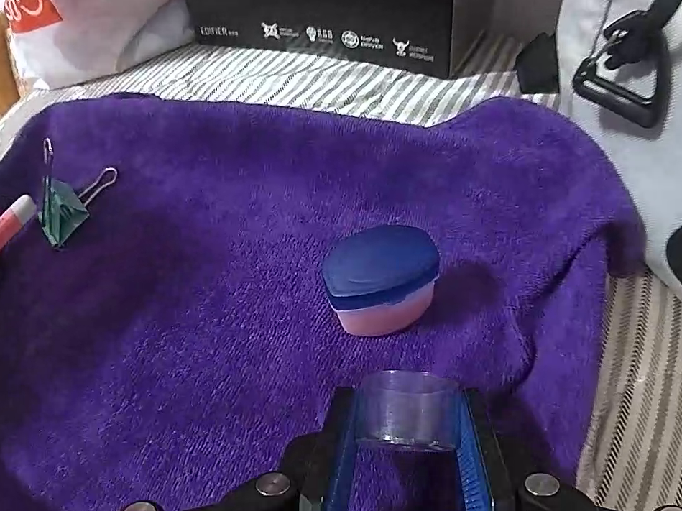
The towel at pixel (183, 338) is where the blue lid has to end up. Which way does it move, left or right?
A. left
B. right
A. left
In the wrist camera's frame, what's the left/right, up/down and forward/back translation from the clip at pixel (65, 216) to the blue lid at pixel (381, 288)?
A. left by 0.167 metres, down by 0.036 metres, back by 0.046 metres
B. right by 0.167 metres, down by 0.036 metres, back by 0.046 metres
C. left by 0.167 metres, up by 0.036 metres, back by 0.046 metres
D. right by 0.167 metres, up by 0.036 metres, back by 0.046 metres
B. right by 0.167 metres, down by 0.036 metres, back by 0.046 metres
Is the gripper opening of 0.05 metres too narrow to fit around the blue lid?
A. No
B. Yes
A. No
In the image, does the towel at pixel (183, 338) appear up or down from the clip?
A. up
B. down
B. down
